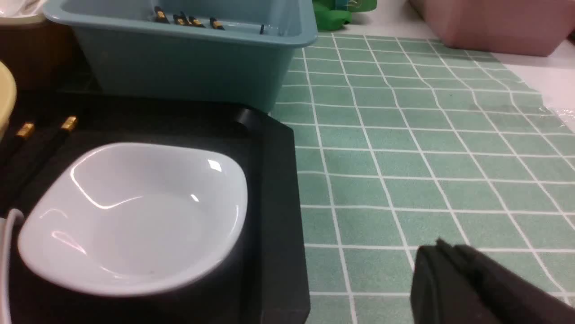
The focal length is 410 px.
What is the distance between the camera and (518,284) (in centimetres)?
9.0

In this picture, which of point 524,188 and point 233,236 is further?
point 524,188

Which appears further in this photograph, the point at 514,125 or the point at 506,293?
the point at 514,125

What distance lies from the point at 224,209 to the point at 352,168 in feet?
0.46

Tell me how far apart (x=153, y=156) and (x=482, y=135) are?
33.3 centimetres

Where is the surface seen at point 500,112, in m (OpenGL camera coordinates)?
(0.239, 0.067, -0.480)

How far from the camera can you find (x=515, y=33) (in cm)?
60.8

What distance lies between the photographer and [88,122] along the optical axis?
1.239ft

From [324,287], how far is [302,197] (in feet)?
0.28

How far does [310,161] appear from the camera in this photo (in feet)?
1.22

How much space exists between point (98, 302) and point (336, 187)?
0.637 feet

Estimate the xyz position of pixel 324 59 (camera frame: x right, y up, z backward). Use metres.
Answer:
(0.038, 0.150, -0.556)

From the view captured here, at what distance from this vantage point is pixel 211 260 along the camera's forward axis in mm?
236

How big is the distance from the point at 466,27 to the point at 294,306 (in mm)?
544

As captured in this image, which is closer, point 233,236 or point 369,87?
point 233,236

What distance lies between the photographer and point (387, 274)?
28.0 cm

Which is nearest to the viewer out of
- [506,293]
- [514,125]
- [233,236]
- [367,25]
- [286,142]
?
[506,293]

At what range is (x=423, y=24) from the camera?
0.71m

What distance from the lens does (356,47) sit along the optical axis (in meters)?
0.60

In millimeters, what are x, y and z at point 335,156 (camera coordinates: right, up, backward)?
(37, 12, -381)

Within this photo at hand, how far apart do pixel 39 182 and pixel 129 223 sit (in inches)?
3.51

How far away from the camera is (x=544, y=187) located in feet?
1.23

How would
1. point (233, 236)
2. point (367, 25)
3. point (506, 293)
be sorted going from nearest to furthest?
point (506, 293) < point (233, 236) < point (367, 25)
